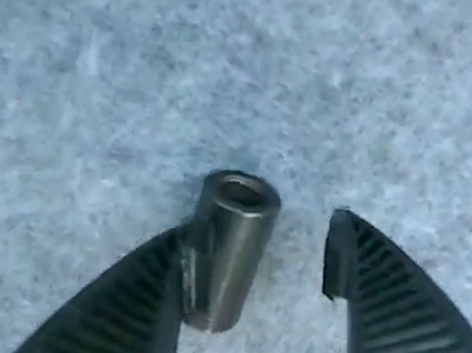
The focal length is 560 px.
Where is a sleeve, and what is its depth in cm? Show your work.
Pixel: (224, 250)
Opposite edges: (196, 327), (249, 175)
Apparent span = √((249 - 196)² + (327 - 175)²) = 161 px
Real span ≈ 3.4 cm
Distance from the camera = focal length × real span / apparent span = 560 × 3.4 / 161 = 11.8 cm
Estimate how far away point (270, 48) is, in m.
0.114
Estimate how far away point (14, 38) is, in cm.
11.7
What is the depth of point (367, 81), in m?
0.116
